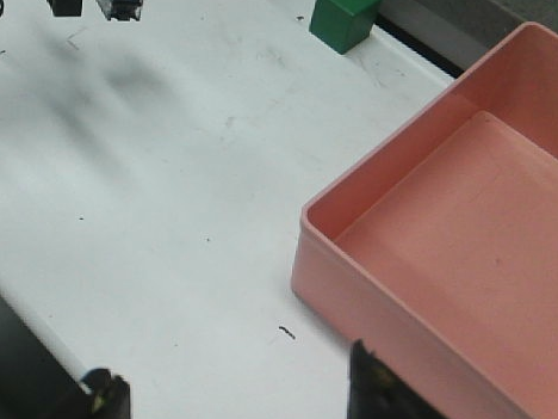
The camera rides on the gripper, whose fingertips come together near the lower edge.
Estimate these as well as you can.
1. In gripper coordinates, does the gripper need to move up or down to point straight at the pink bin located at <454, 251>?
In the end effector's frame, the vertical direction toward the pink bin located at <454, 251> is down.
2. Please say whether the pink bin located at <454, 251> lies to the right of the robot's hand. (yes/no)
Yes.
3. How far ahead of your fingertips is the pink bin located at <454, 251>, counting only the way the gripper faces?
The pink bin located at <454, 251> is 37.3 cm ahead.
